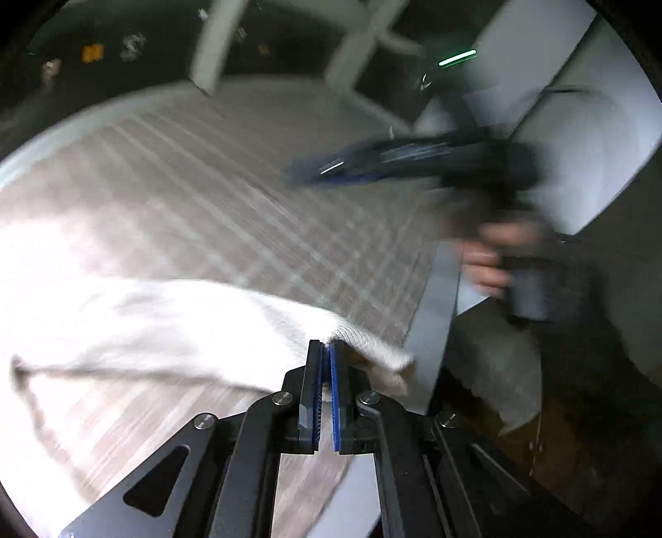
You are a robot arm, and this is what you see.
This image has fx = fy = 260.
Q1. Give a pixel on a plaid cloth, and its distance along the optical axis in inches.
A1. <231, 190>, 12.8 inches

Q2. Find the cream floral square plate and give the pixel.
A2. Not in the image.

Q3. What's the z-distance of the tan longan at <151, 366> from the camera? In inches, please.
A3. Not in the image.

